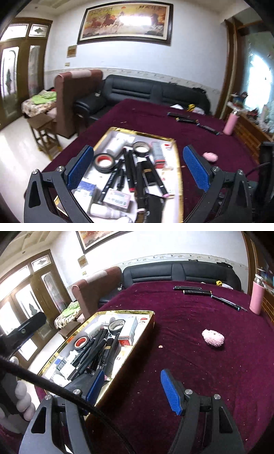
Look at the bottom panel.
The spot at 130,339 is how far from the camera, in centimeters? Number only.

25.1

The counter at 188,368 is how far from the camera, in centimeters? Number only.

17.7

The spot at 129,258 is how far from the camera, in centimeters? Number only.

135.6

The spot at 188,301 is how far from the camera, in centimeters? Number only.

34.6

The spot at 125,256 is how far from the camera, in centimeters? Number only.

134.3

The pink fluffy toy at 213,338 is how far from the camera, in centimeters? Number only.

17.9

